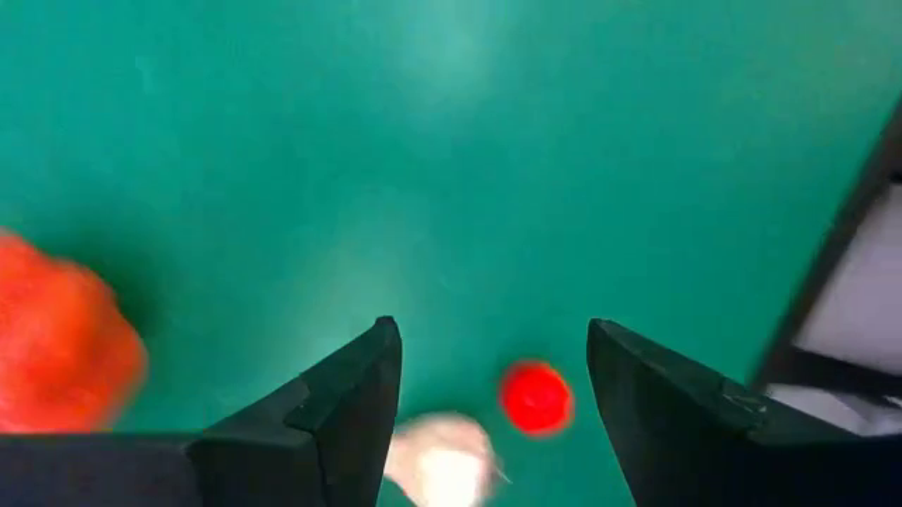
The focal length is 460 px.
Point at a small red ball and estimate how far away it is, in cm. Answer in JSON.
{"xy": [536, 397], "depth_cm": 20.9}
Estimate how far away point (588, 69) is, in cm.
19.3
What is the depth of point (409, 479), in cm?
20.7
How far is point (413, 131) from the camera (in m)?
0.188
